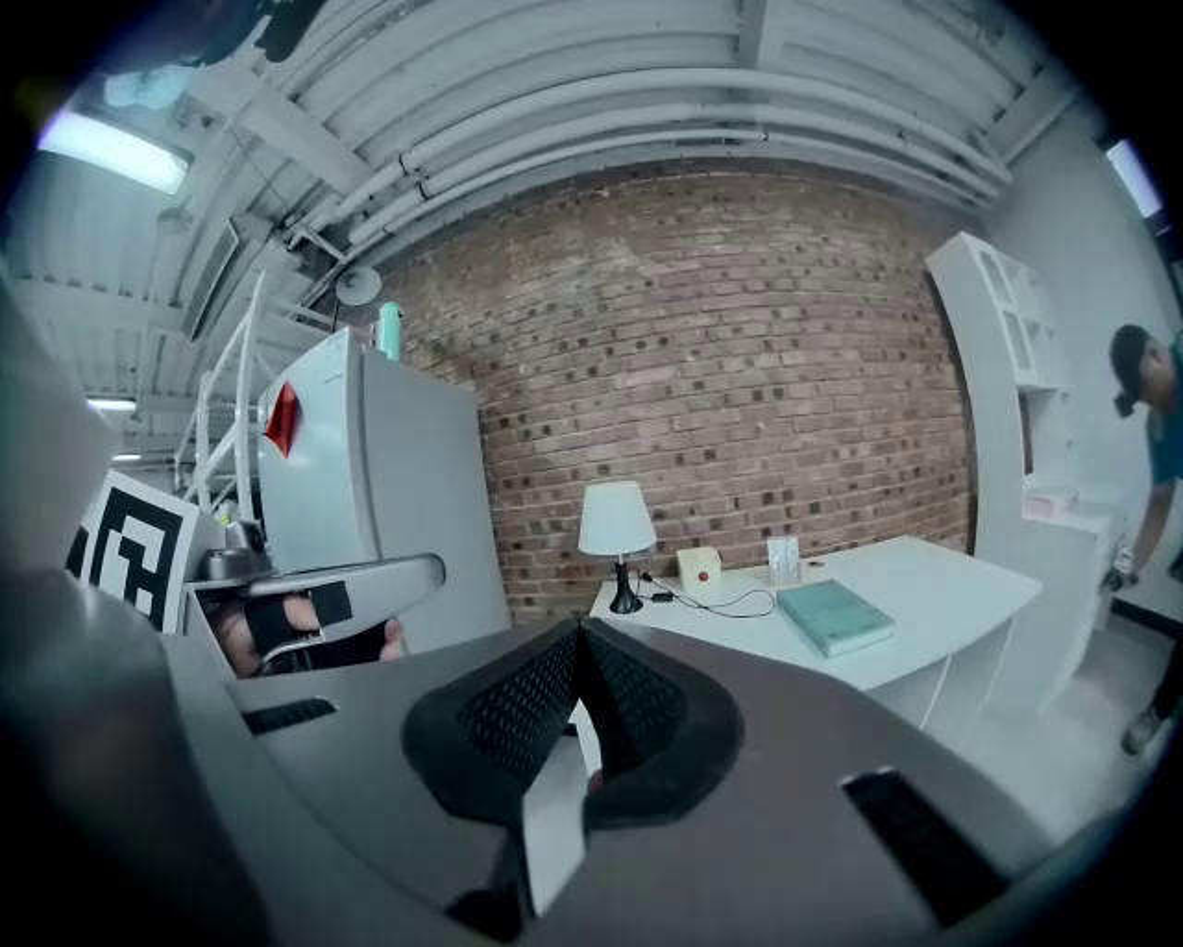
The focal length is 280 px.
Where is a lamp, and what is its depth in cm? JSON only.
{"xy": [614, 528], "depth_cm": 65.0}
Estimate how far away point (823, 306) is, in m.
0.730
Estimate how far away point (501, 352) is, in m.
0.958
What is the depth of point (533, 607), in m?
0.999
